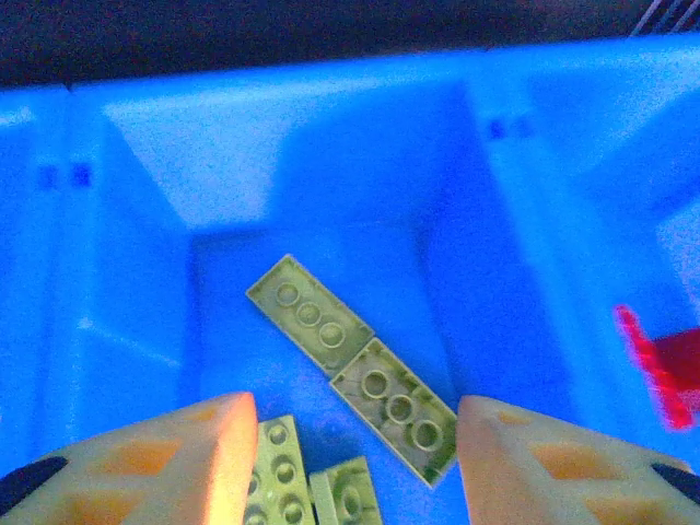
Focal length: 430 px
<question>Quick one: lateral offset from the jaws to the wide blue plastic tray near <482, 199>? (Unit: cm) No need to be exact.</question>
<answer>5 centimetres right</answer>
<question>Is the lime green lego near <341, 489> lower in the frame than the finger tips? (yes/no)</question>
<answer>yes</answer>
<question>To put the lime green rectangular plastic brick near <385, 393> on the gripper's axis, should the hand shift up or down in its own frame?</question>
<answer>down</answer>
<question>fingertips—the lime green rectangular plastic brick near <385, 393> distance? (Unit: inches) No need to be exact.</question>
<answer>approximately 4 inches</answer>
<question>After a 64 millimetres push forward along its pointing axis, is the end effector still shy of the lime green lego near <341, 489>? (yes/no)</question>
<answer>no</answer>
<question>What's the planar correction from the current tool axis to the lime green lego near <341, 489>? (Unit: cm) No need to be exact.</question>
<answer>1 centimetre left, 10 centimetres down</answer>
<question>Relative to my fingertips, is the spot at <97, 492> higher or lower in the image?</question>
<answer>lower</answer>
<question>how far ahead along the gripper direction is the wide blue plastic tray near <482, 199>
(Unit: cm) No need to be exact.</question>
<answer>approximately 8 centimetres</answer>
